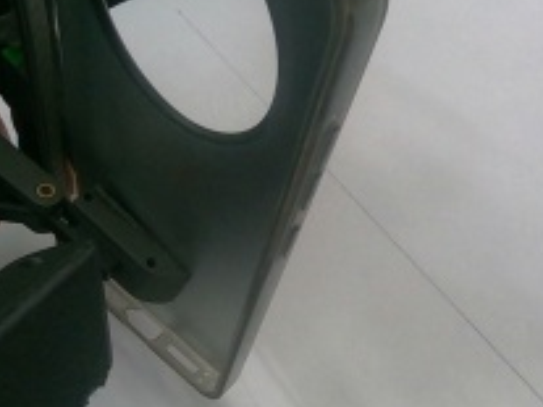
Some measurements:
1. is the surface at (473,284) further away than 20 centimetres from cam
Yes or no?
yes
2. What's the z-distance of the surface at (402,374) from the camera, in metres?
Estimated at 0.224 metres.
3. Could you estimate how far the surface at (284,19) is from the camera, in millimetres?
I'd say 99 millimetres.
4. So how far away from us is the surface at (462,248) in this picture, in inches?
Estimated at 10.0 inches.
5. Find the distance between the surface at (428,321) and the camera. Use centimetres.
Around 23.6 centimetres.
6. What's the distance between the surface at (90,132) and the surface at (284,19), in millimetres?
My estimate is 93 millimetres.
